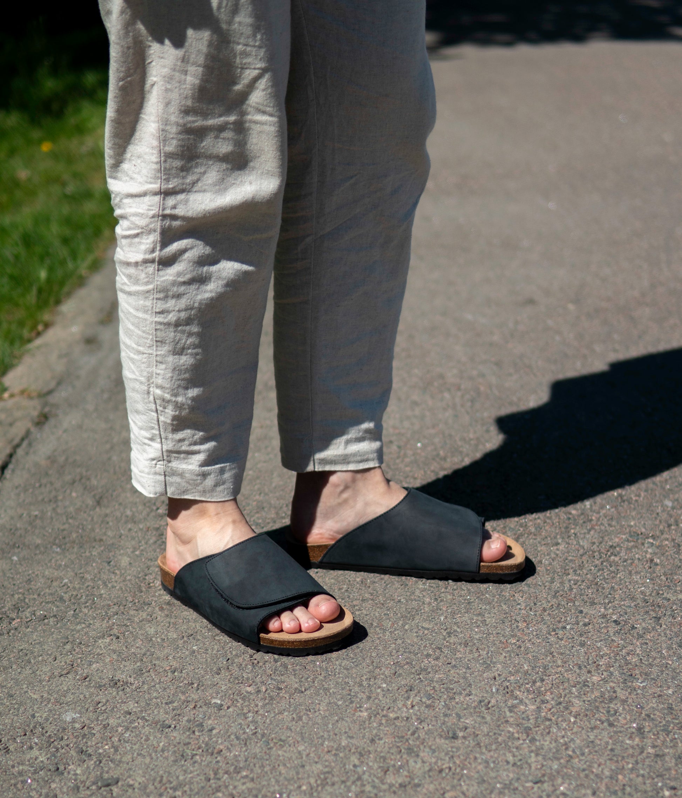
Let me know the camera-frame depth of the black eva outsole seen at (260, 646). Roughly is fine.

1.25 meters

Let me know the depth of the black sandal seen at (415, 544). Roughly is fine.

1.34 meters

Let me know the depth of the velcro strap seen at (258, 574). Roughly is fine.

1.26 meters

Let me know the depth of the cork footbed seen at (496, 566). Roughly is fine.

1.33 meters

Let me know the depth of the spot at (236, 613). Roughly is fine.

1.25 meters

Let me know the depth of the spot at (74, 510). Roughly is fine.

1.53 meters

